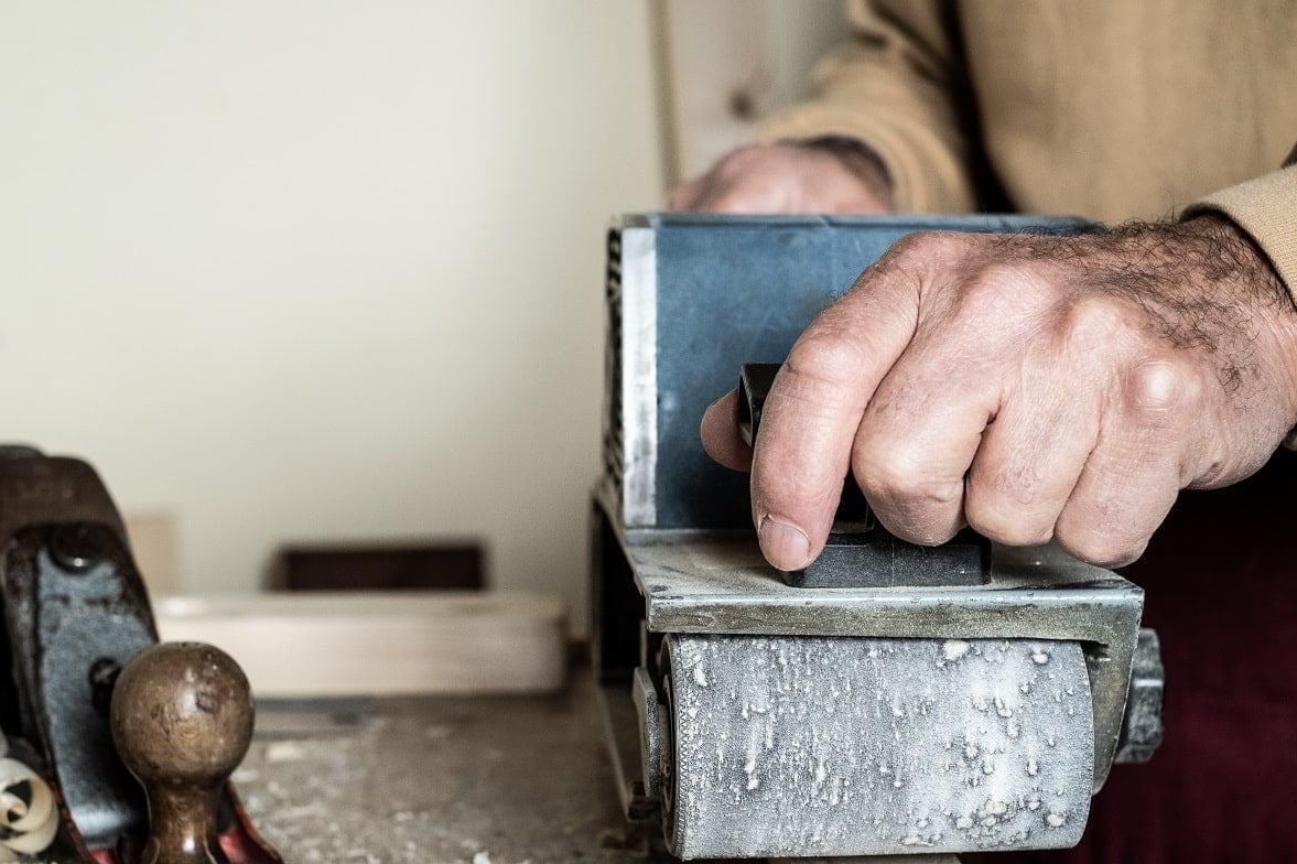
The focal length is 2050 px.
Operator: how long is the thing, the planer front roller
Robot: 9.1 cm
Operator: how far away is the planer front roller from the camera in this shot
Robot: 44.3 cm
